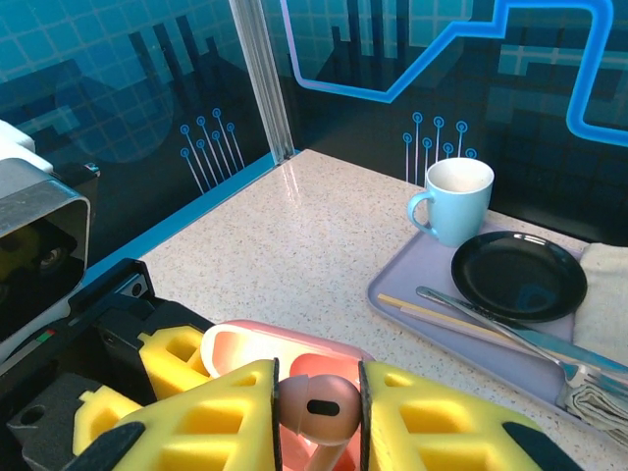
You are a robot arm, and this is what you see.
the depth at point x=78, y=129? Answer: 0.58 m.
How far does point x=304, y=128 lie from the point of view of this shot? Answer: 0.81 m.
how far is it point x=304, y=128 to point x=409, y=133 Answer: 0.26 m.
Would point x=556, y=366 be farther from the viewpoint than point x=146, y=208? (Y/N) Answer: N.
dist point x=179, y=249 to point x=78, y=129? Answer: 0.24 m.
Estimate depth: point x=409, y=133. Answer: 0.63 m.
